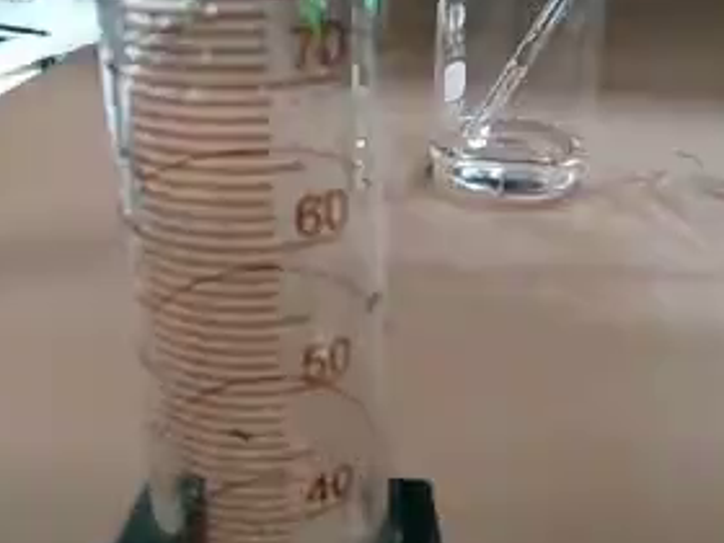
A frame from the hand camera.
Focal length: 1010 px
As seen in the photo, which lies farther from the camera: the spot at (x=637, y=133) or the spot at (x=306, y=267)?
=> the spot at (x=637, y=133)
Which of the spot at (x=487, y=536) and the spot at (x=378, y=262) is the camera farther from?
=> the spot at (x=487, y=536)
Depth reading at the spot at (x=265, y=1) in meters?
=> 0.092 m
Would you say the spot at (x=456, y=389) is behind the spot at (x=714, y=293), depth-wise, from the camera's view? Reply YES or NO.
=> NO
